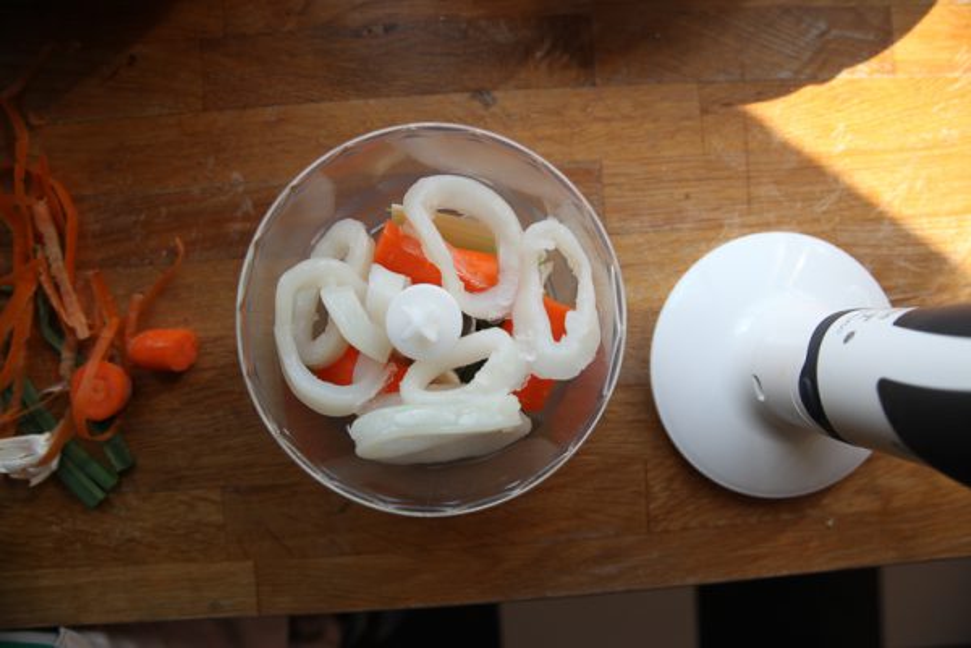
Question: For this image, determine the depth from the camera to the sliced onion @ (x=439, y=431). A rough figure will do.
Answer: around 365 mm

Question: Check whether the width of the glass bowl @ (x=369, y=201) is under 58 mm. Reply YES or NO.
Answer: NO

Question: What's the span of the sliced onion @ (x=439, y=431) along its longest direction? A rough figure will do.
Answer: around 47 mm

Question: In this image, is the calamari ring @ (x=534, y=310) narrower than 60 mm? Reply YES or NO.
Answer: YES

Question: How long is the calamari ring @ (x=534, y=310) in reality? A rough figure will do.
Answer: around 45 mm

